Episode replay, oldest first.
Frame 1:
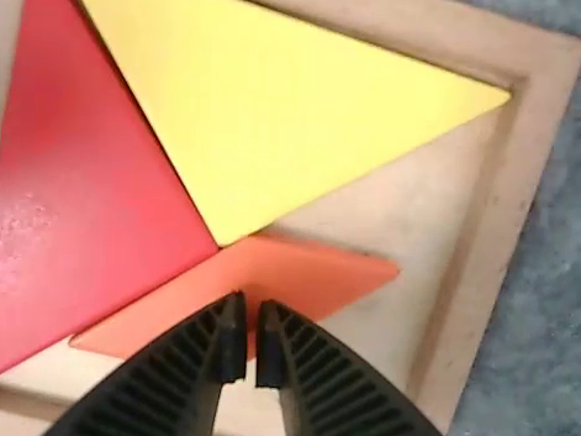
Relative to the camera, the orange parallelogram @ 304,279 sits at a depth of 12.7cm.
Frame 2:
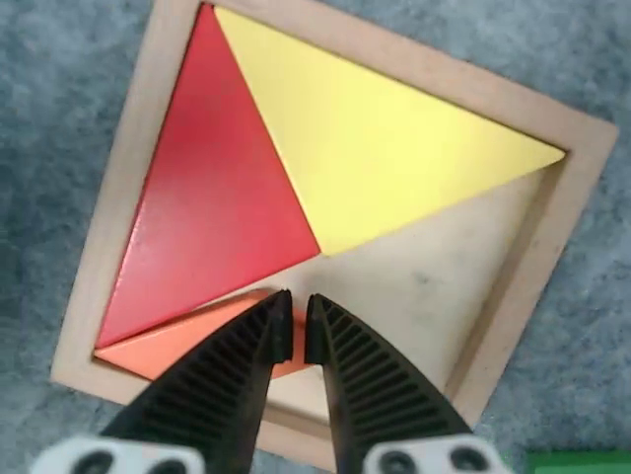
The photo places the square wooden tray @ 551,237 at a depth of 12.3cm.
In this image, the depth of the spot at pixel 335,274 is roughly 13.3cm.
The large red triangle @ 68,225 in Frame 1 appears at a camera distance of 12.0cm.
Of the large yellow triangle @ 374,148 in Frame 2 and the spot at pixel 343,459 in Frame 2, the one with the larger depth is the large yellow triangle @ 374,148 in Frame 2.
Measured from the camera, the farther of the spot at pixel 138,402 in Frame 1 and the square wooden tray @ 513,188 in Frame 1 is the square wooden tray @ 513,188 in Frame 1.
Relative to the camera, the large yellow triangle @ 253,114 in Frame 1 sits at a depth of 11.6cm.
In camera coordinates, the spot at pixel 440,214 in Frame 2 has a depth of 12.9cm.
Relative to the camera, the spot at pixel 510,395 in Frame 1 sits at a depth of 14.3cm.
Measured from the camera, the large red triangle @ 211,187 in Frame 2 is 11.9cm away.
